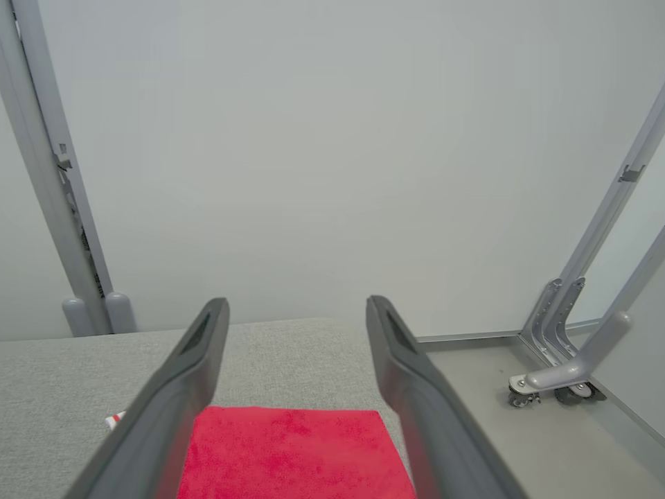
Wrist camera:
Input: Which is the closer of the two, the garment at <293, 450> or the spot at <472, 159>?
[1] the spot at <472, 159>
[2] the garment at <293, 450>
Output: [2]
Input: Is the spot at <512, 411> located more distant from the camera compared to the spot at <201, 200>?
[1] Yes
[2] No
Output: [1]
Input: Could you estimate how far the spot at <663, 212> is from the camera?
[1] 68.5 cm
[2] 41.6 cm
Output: [1]
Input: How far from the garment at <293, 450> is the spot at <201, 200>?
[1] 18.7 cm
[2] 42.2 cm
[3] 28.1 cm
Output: [2]
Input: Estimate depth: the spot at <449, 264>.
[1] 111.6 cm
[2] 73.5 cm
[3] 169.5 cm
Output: [2]
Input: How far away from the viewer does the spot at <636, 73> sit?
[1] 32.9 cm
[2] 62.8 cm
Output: [2]
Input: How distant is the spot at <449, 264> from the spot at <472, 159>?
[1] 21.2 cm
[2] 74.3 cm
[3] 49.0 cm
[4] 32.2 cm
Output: [1]
